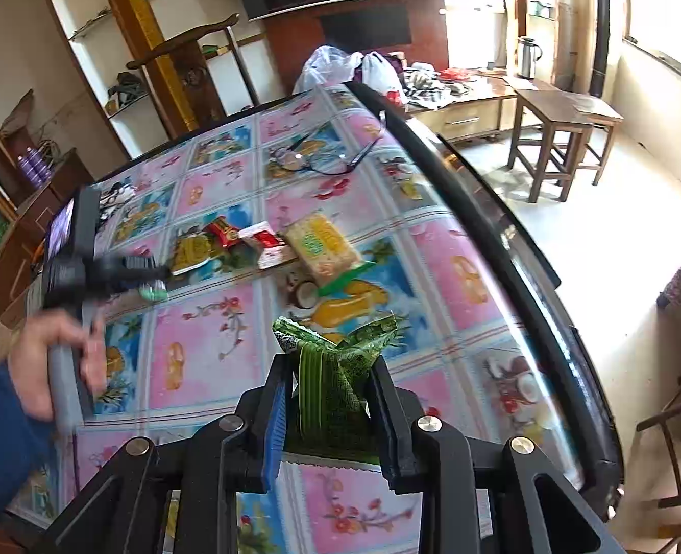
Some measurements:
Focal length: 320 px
Is point (186, 260) farther from the camera than point (304, 391), or is it the other way around? -> point (186, 260)
Guess how far point (444, 259) is from the lens. (Unit: centimeters) -> 29.0 cm
Of the two, point (234, 305) and point (429, 44), which is closest to the camera? -> point (234, 305)
